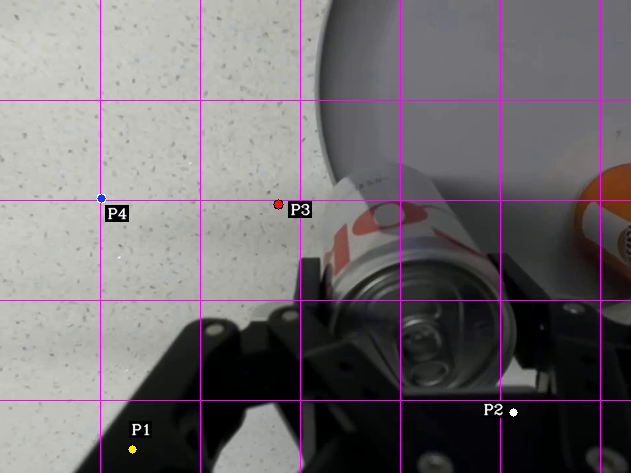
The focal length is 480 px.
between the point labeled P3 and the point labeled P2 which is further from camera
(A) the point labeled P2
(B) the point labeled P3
B
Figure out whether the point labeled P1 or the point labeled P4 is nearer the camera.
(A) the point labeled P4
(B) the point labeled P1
B
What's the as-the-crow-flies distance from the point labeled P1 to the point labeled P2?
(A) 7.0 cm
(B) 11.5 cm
A
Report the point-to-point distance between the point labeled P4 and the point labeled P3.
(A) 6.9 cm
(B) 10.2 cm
B
